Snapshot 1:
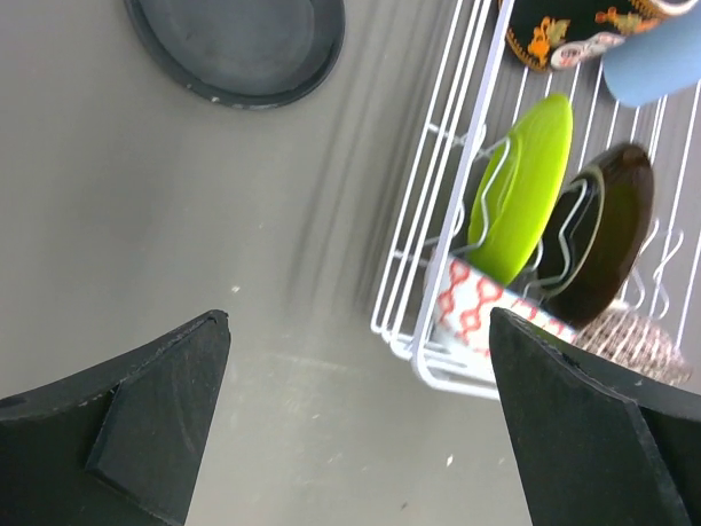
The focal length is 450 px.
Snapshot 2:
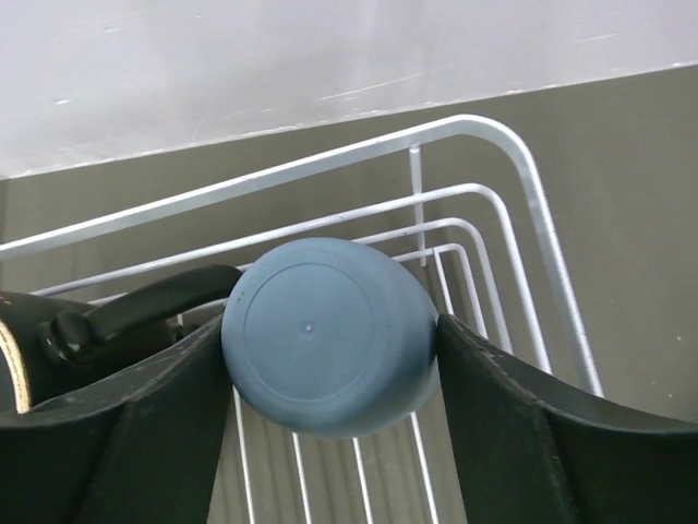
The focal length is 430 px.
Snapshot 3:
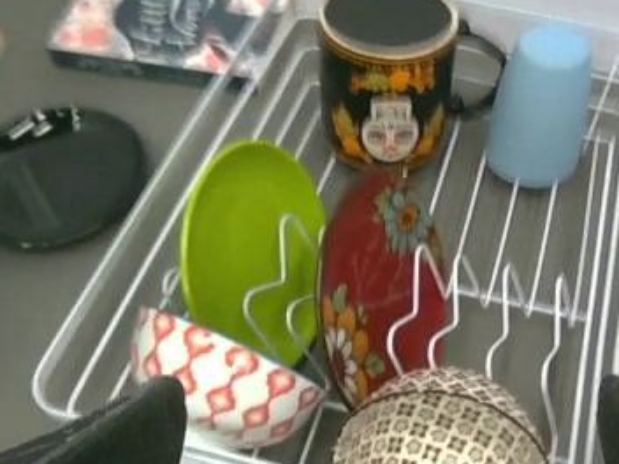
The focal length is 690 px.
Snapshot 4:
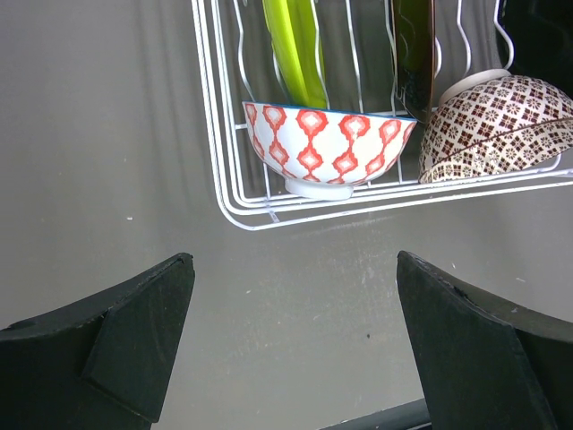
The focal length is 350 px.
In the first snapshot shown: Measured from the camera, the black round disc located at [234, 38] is 12.7 inches away.
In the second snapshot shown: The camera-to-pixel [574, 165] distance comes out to 9.2 inches.
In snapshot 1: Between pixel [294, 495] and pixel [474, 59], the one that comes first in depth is pixel [294, 495].
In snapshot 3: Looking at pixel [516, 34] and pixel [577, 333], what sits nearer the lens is pixel [577, 333].
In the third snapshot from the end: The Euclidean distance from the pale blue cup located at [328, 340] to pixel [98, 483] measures 2.4 inches.
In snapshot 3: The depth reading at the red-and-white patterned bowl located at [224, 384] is 13.7 inches.
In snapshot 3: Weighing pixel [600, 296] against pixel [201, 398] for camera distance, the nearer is pixel [201, 398].
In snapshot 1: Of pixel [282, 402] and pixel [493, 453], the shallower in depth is pixel [282, 402].
